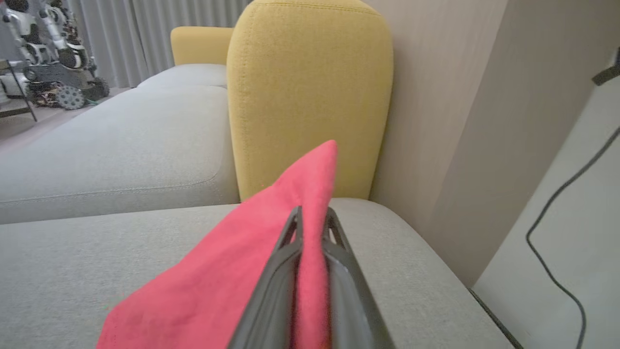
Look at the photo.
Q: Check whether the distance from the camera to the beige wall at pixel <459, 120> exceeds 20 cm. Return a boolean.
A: True
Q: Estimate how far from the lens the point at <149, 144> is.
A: 58.9 cm
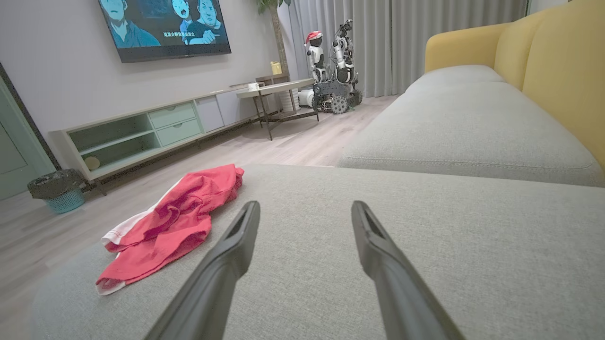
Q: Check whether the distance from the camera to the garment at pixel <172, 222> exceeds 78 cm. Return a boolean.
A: False
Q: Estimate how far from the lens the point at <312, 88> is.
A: 312.3 cm
